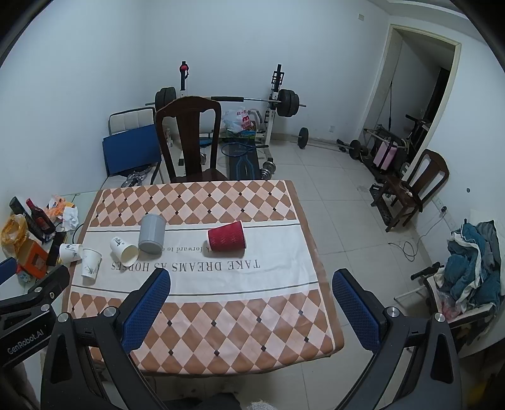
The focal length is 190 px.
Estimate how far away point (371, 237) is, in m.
1.59
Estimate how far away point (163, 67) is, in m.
1.46
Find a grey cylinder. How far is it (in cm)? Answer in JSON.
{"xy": [151, 237], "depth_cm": 50.1}
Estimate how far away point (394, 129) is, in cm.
241.9
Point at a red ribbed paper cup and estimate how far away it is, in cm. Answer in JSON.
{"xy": [227, 238], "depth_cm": 54.2}
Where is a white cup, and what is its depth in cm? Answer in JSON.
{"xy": [127, 252], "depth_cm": 48.8}
